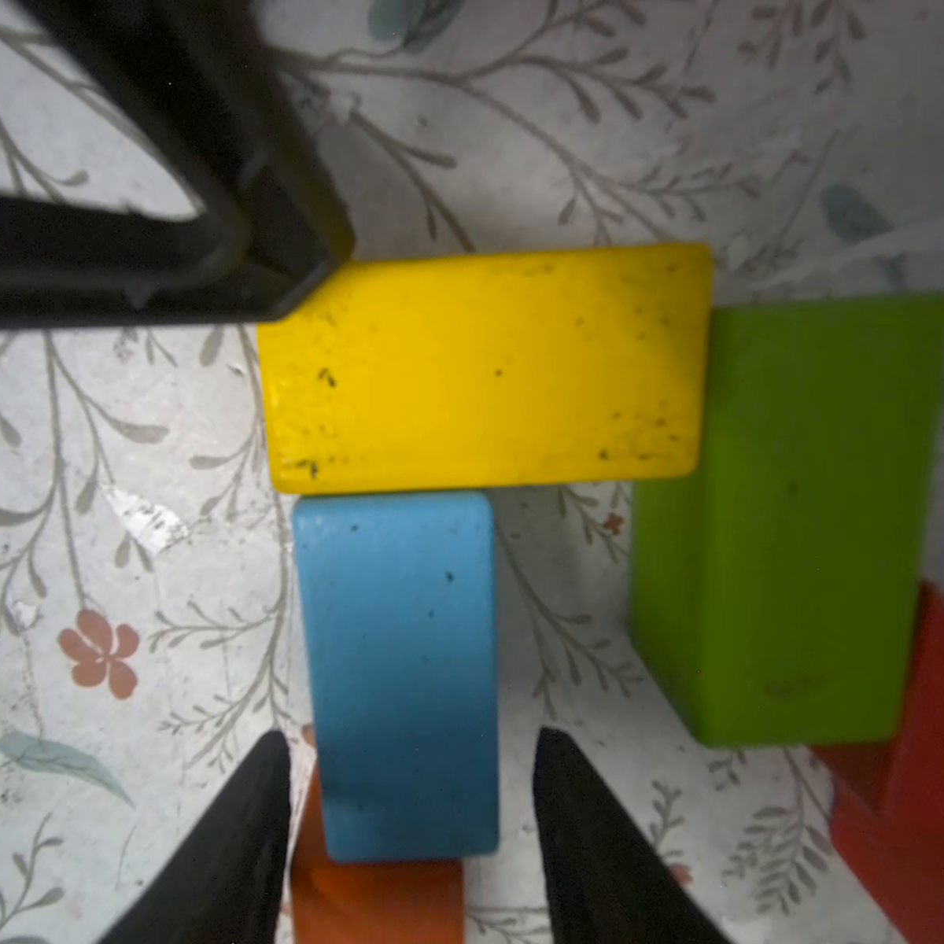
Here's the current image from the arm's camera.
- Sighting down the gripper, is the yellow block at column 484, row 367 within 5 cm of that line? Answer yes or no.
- no
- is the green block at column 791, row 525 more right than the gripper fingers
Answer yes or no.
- yes
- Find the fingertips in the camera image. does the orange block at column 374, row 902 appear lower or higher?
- lower
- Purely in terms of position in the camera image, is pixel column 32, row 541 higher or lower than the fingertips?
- higher
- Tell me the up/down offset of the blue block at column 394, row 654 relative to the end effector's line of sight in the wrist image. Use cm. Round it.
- 3 cm up
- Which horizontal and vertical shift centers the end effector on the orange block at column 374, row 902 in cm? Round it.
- 1 cm left and 1 cm down
